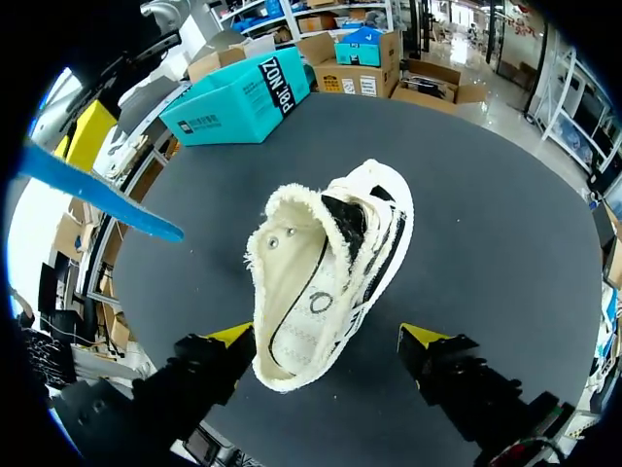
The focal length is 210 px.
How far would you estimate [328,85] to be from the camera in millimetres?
1113

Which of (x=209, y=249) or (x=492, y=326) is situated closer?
(x=492, y=326)

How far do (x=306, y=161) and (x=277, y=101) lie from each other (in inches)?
6.97

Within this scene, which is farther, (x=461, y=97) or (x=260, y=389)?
(x=461, y=97)

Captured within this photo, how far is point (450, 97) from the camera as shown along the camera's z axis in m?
1.084

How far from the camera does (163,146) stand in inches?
44.93

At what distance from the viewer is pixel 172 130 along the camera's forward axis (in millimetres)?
386

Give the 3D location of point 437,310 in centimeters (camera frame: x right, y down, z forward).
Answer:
(12.4, 6.8, 19.1)

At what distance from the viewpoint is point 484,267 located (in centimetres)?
19.3

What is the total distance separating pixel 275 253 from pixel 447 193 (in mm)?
240

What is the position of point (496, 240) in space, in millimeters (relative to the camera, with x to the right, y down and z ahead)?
(228, -10, 200)

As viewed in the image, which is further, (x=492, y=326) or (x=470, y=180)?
(x=470, y=180)

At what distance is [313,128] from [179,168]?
0.375 metres

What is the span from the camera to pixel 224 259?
0.887ft

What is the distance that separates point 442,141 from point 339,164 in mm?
193

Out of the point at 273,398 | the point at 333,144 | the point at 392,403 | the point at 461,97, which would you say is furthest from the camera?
the point at 461,97

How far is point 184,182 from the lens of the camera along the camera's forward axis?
0.381 metres

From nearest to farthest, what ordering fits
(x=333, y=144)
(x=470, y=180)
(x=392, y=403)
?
1. (x=392, y=403)
2. (x=470, y=180)
3. (x=333, y=144)

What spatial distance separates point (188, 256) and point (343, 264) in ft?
0.981

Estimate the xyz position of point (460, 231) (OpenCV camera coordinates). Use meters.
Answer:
(0.172, -0.021, 0.217)

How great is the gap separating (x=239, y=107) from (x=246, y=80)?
0.175ft

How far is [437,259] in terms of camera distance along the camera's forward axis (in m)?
0.212

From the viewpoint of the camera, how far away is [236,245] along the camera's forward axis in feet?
0.901
